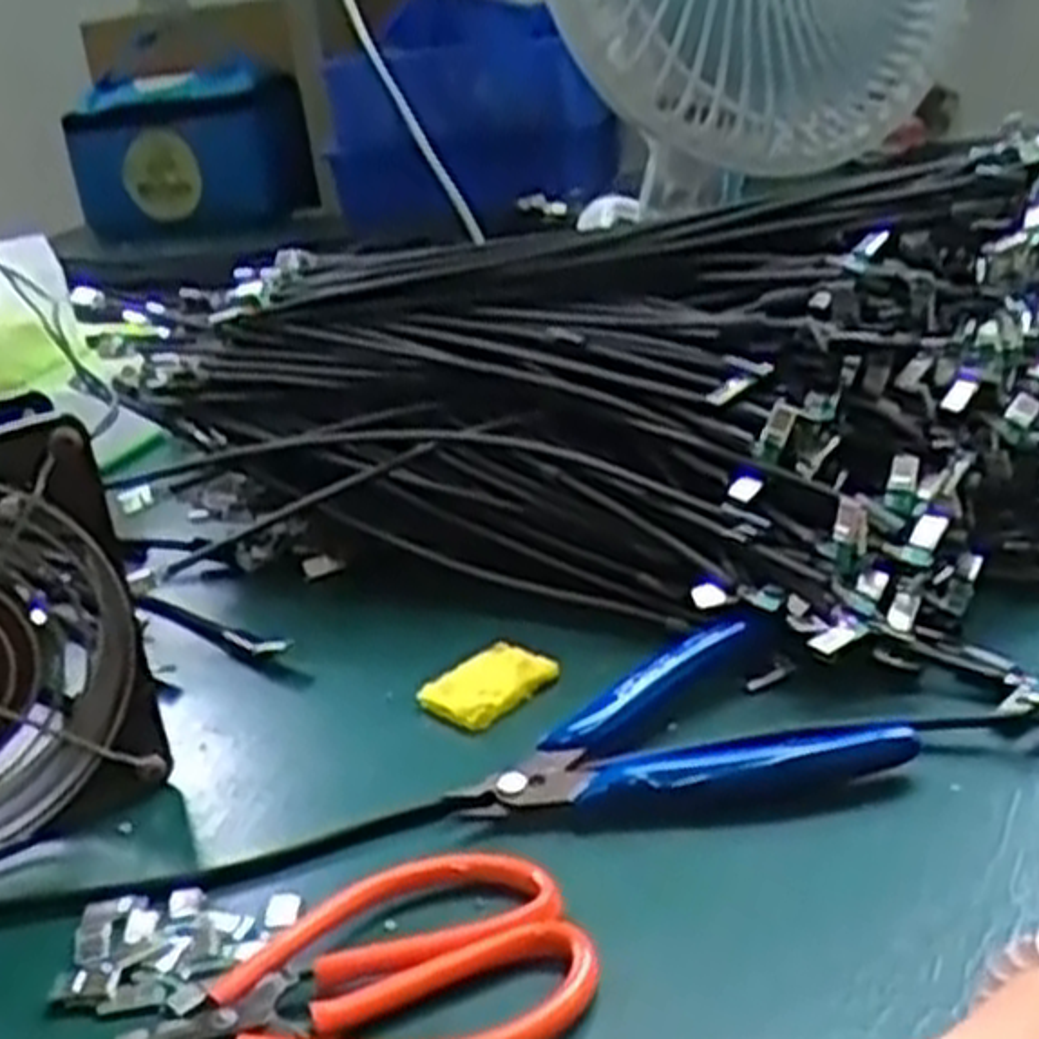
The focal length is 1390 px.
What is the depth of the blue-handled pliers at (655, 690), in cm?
40.0
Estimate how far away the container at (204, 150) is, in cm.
132.6
